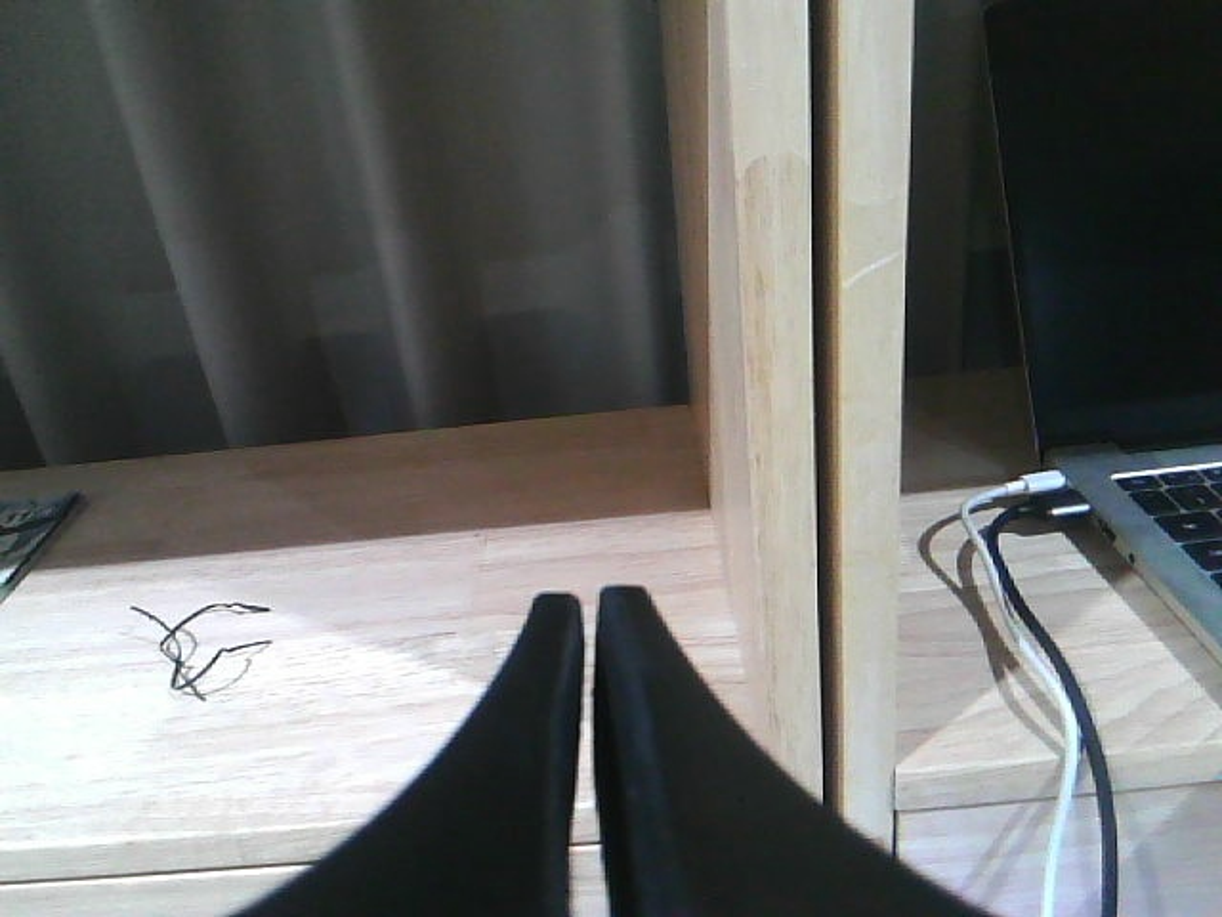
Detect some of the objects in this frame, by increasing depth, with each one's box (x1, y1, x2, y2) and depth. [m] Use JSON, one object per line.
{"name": "black wire", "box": [130, 602, 271, 701], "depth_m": 0.392}
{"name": "black laptop", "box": [985, 0, 1222, 659], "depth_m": 0.465}

